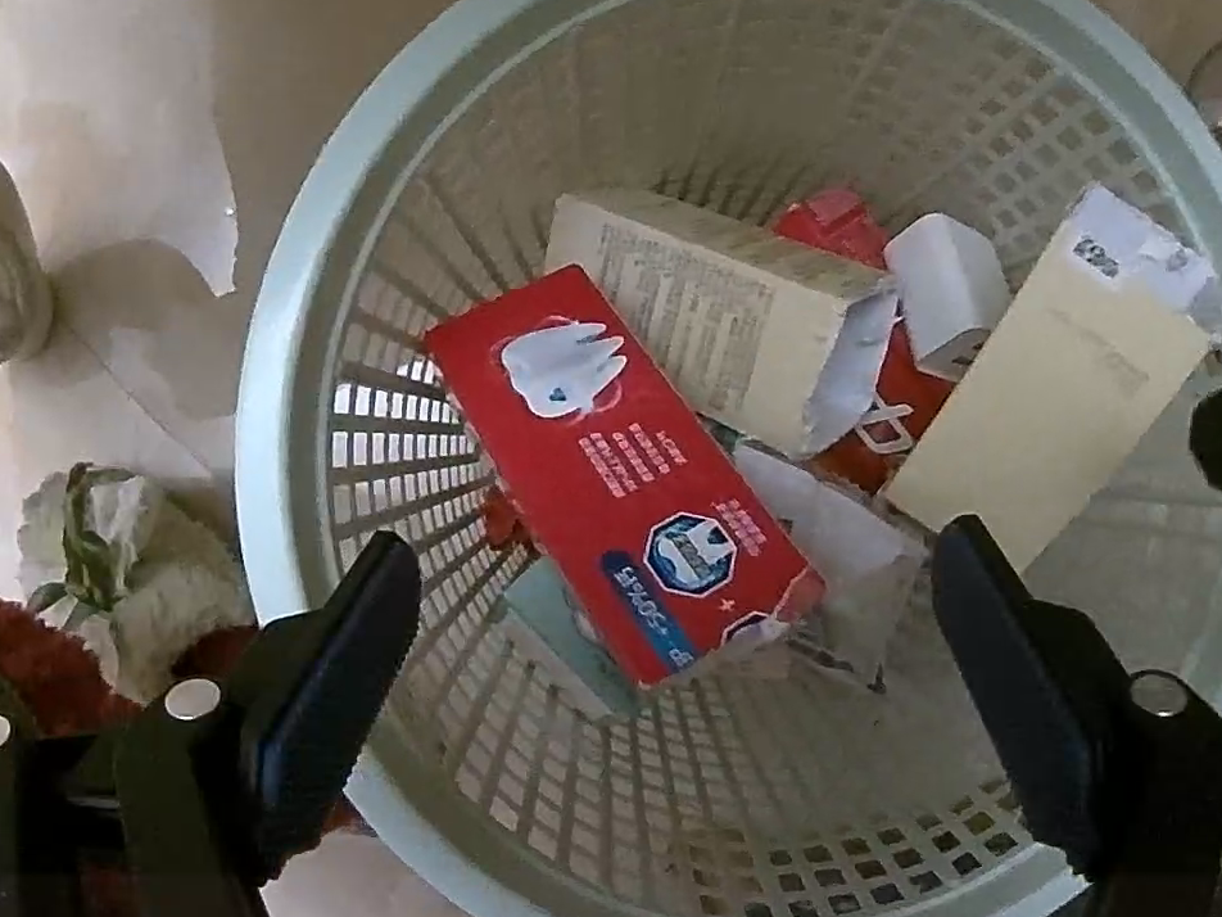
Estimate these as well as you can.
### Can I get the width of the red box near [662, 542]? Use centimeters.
4.7

